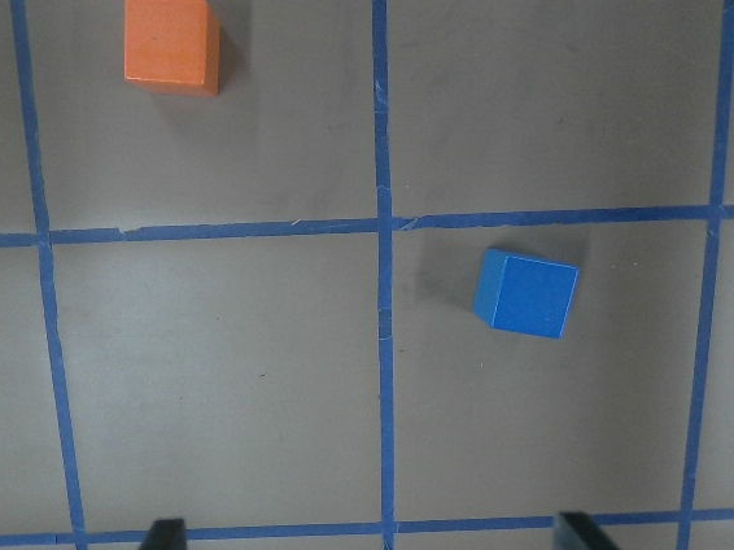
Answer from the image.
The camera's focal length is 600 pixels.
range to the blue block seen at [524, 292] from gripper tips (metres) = 0.27
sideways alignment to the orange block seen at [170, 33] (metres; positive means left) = +0.10
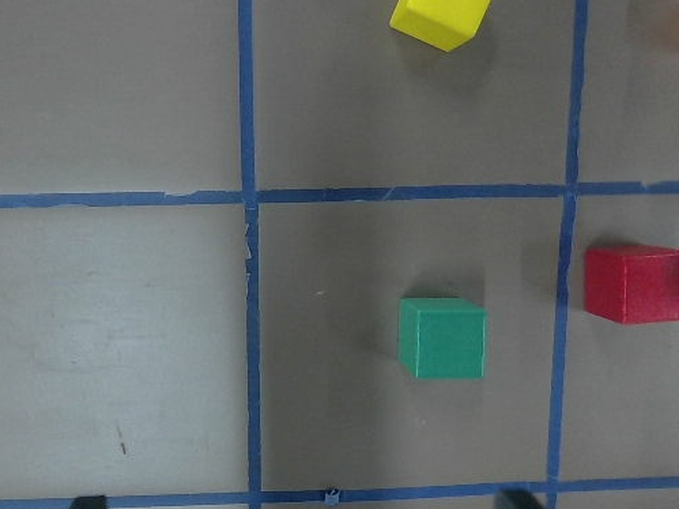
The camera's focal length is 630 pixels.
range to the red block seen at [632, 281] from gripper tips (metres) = 0.38
